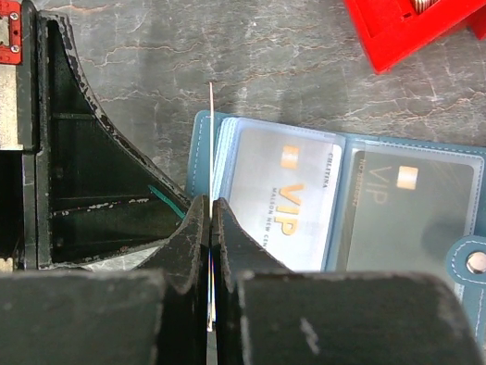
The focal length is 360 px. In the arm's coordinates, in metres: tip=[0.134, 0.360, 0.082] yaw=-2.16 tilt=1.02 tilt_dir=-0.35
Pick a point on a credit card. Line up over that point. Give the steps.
Credit card: pixel (286, 172)
Where the gripper would land: (242, 204)
Offset right in the picture ≈ 0.023 m
Offset up in the picture ≈ 0.016 m
Picture right, in the arm's axes = (cos(yaw), sin(yaw)) = (cos(-2.16), sin(-2.16)) = (-0.556, -0.831)
Picture up, in the arm's axes = (-sin(yaw), cos(yaw)) = (0.831, -0.556)
Move = offset right × picture right + offset up × picture up = 0.023 × (-0.556, -0.831) + 0.016 × (0.831, -0.556) = (0.001, -0.028) m
Target = tip + move = (0.134, 0.360) + (0.001, -0.028) = (0.135, 0.332) m
Distance to move = √(0.001² + (-0.028)²) = 0.028 m
Lined up to begin with (within 0.02 m)? 0.028 ≥ 0.02, so no
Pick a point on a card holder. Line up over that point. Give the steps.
Card holder: pixel (467, 176)
Where the gripper would land: (242, 204)
Offset right in the picture ≈ 0.110 m
Offset up in the picture ≈ 0.012 m
Picture right, in the arm's axes = (cos(yaw), sin(yaw)) = (cos(-2.16), sin(-2.16)) = (-0.556, -0.831)
Picture up, in the arm's axes = (-sin(yaw), cos(yaw)) = (0.831, -0.556)
Move = offset right × picture right + offset up × picture up = 0.110 × (-0.556, -0.831) + 0.012 × (0.831, -0.556) = (-0.051, -0.098) m
Target = tip + move = (0.134, 0.360) + (-0.051, -0.098) = (0.083, 0.262) m
Distance to move = √((-0.051)² + (-0.098)²) = 0.110 m
Lined up to begin with (within 0.02 m)? 0.110 ≥ 0.02, so no
